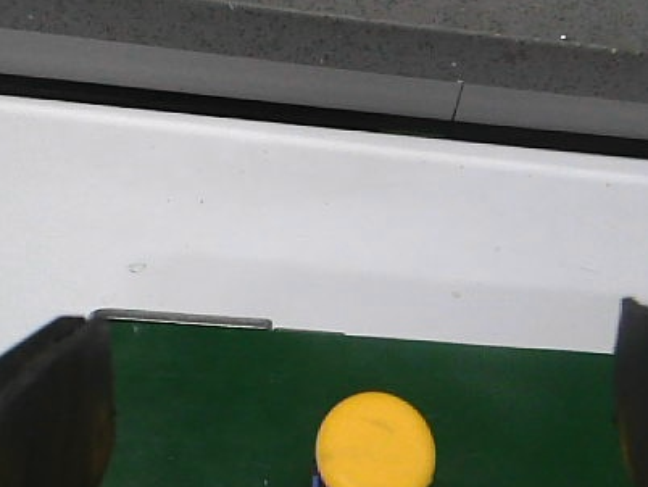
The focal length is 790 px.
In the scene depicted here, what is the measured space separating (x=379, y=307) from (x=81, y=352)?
0.34 meters

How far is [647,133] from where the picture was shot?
511 mm

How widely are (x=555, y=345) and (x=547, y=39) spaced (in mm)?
171

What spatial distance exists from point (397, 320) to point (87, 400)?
0.34m

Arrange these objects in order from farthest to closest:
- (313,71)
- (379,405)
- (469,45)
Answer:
(313,71)
(469,45)
(379,405)

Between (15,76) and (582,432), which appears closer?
(582,432)

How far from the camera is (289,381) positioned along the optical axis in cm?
34.2

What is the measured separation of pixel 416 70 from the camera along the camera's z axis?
461 millimetres

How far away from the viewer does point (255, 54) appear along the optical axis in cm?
46.2

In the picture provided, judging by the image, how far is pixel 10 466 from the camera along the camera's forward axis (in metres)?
0.09

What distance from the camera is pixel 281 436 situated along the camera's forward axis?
12.99 inches

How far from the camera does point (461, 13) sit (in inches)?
17.44

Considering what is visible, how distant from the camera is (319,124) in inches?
20.36

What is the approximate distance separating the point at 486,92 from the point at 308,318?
0.596ft

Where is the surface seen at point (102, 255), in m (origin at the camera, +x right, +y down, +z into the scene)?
(-0.123, 0.006, 0.450)

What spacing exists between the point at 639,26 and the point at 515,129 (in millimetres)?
104

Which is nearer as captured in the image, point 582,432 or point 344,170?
point 582,432

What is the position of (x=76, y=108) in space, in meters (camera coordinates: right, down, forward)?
(-0.157, -0.086, 0.508)

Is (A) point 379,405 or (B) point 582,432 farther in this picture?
(B) point 582,432

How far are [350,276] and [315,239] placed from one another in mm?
32

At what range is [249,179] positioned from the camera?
0.49 meters

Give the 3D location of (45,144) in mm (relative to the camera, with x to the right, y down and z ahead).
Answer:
(-170, -61, 491)

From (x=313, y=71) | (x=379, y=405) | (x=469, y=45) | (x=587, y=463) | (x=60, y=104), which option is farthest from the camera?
(x=60, y=104)
